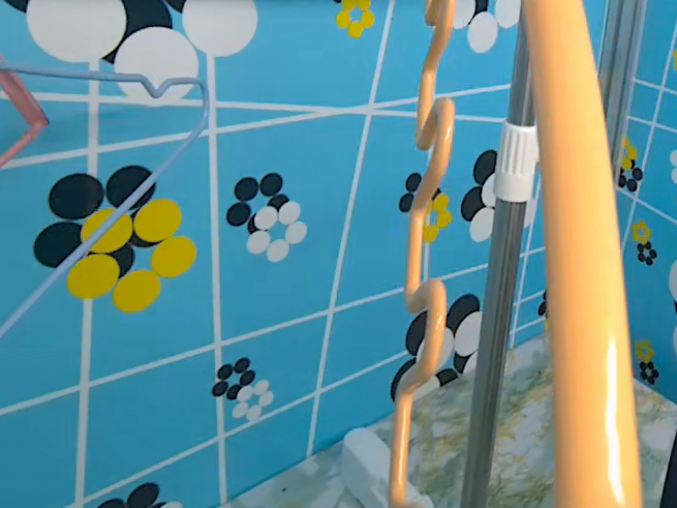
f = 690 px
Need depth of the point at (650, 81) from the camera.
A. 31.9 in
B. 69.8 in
A. 31.9 in
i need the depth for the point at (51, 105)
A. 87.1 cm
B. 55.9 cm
B. 55.9 cm
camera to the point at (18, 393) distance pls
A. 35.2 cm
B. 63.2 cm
B. 63.2 cm
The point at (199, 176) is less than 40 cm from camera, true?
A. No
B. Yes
A. No
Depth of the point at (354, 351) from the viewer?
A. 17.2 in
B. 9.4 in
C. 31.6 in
C. 31.6 in
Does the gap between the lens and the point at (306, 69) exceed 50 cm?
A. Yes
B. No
A. Yes
